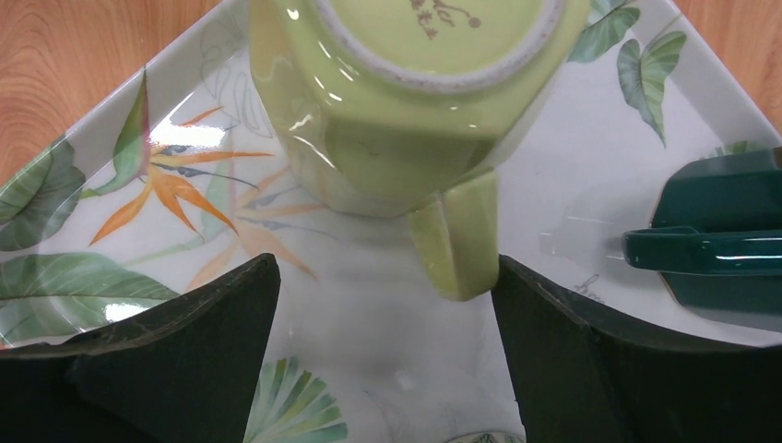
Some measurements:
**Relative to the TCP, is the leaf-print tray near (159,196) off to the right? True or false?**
False

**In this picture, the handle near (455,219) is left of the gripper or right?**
Right

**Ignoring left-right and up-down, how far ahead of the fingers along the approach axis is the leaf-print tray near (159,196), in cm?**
3.1 cm

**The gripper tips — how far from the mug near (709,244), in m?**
0.123 m

